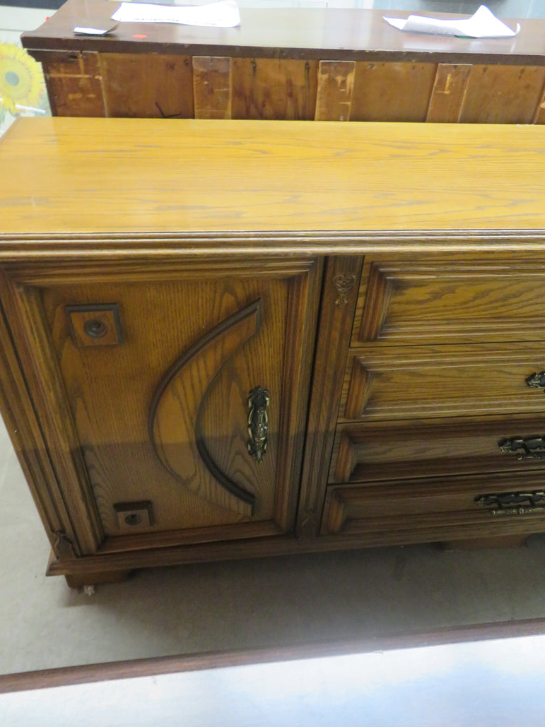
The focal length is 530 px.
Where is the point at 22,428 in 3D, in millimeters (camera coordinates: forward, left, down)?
(809, 384, 100)

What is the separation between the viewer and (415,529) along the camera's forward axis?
109cm

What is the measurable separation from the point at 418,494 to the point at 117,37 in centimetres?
100

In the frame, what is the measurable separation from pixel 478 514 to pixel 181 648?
661 millimetres

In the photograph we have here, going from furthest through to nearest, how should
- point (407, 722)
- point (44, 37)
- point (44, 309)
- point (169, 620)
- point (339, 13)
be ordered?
point (339, 13) → point (169, 620) → point (44, 37) → point (44, 309) → point (407, 722)

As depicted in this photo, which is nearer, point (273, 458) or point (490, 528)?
point (273, 458)

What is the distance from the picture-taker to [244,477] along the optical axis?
0.96m

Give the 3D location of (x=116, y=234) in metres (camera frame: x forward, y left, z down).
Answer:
(0.63, 0.19, -0.15)

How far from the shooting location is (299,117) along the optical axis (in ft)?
3.36

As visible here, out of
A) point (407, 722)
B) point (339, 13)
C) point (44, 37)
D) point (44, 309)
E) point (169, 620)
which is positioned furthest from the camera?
point (339, 13)

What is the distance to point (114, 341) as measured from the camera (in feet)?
2.41

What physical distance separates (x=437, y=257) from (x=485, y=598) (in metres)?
0.81

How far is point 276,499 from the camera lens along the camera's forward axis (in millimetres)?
1009

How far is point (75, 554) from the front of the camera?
1005 mm

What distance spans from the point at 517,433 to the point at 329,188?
1.85ft

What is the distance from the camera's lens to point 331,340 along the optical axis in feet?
2.60

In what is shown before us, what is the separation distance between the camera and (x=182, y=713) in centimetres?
37

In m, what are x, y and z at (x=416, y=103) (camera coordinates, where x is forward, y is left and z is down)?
(1.03, -0.28, -0.51)

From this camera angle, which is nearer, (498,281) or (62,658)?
(498,281)

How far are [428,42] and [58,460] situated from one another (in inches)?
41.4

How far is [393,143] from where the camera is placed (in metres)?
0.92

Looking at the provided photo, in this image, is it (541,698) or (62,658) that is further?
(62,658)

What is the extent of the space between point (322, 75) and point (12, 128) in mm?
553
